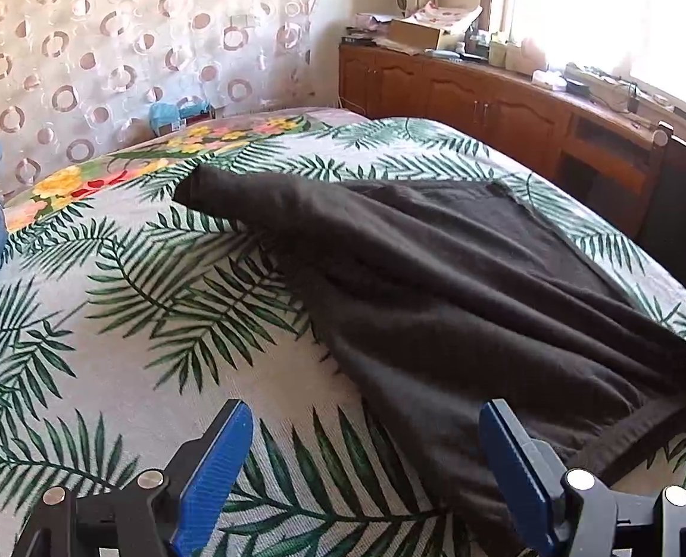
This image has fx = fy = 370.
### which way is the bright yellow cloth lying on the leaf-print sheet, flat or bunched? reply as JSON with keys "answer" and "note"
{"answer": "partly bunched, with folds", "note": "the cloth is dark grey-brown, not bright yellow"}

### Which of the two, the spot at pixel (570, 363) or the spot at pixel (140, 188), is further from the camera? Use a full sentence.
From the camera's viewpoint, the farther of the spot at pixel (570, 363) and the spot at pixel (140, 188) is the spot at pixel (140, 188).

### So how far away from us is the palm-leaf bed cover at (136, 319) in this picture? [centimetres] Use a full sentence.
From where the picture was taken, the palm-leaf bed cover at (136, 319) is about 18.6 centimeters away.

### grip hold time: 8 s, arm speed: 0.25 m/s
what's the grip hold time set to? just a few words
8 s

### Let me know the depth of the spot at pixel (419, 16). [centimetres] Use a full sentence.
The estimated depth of the spot at pixel (419, 16) from the camera is 155.6 centimeters.

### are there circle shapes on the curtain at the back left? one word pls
Yes

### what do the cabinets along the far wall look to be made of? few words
Brown wood, by the look

